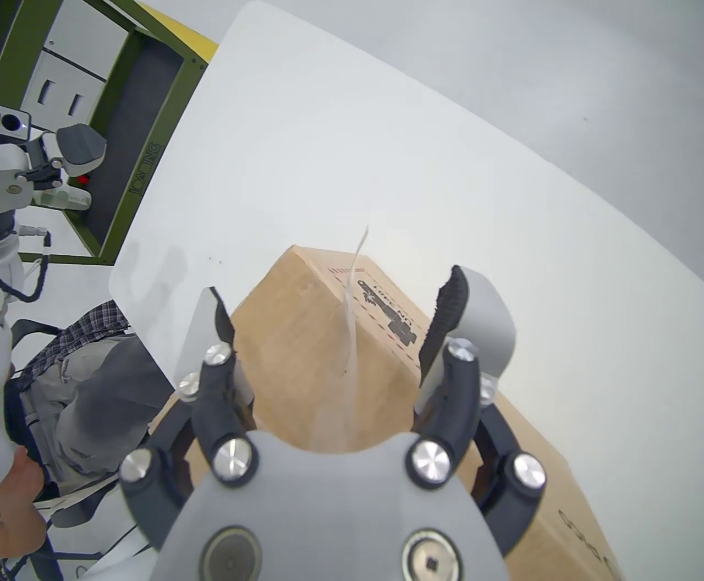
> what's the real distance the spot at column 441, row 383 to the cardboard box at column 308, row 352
around 0.095 m
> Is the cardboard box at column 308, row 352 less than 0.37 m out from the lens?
yes
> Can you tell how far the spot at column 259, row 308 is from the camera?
around 0.169 m
